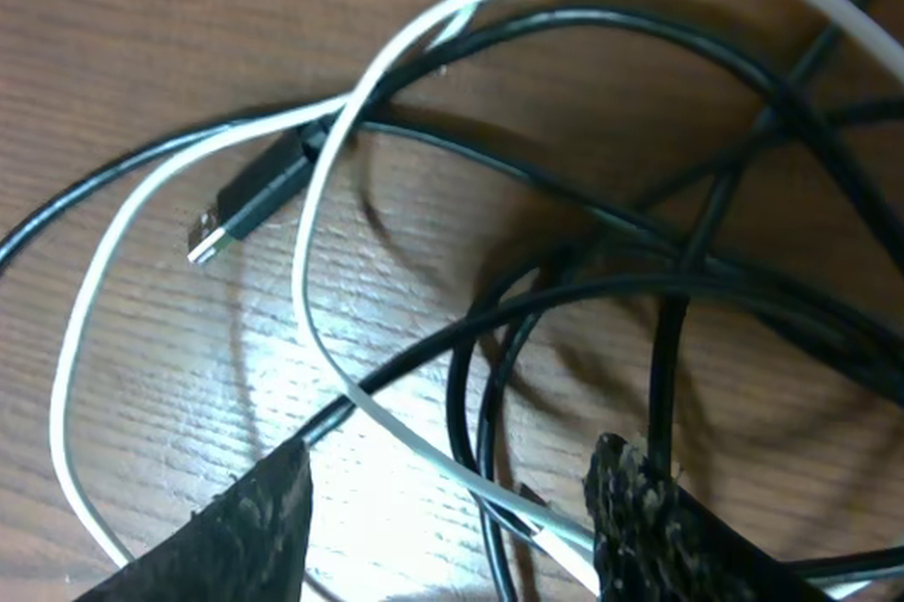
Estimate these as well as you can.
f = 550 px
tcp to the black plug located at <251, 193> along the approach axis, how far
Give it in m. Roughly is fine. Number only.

0.06

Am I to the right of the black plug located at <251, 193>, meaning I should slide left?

Yes

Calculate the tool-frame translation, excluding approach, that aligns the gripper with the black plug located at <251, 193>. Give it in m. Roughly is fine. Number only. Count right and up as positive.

[-0.05, 0.04]

